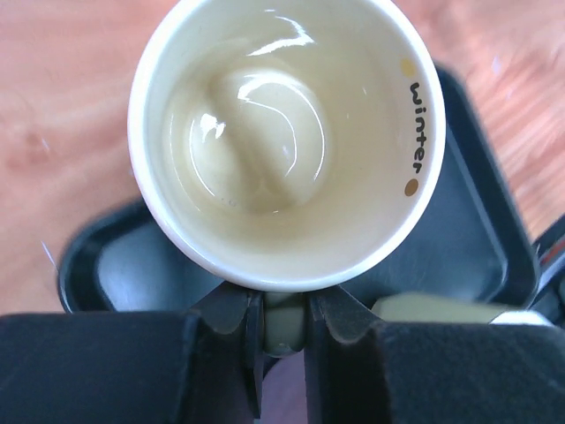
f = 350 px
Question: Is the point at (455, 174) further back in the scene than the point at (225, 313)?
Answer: Yes

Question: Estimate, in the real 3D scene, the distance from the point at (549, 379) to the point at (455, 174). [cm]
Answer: 32.5 centimetres

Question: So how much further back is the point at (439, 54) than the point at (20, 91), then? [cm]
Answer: 11.7 centimetres

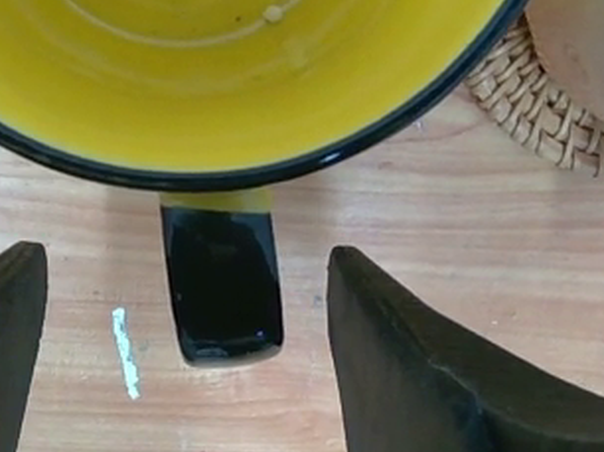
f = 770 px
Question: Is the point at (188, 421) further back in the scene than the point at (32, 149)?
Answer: Yes

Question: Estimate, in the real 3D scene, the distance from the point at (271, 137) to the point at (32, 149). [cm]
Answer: 2.9 centimetres

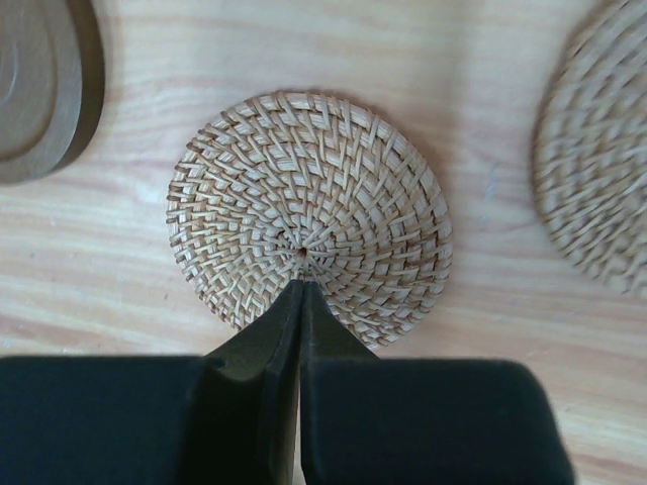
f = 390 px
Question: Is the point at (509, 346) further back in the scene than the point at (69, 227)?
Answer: No

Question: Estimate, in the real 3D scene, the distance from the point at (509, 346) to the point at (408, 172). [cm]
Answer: 7.9 centimetres

